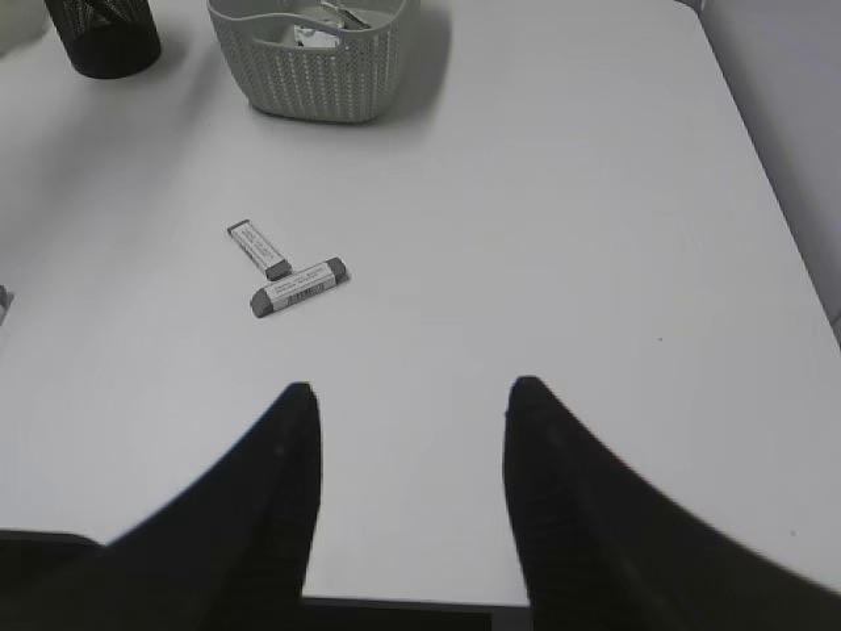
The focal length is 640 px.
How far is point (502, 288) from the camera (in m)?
0.429
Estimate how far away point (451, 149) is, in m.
0.516
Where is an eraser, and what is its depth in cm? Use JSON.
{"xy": [270, 262], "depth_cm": 42.4}
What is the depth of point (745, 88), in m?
0.578
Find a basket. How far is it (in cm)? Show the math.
Pixel: (346, 82)
Endpoints: (227, 61), (406, 61)
Size in pixels = 406 − 227 = 179 px
Real size ≈ 13.7 cm
Distance = focal length × real size ÷ size in pixels = 640 × 13.7 ÷ 179 = 49.0 cm
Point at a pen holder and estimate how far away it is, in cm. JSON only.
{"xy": [109, 36], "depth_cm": 53.5}
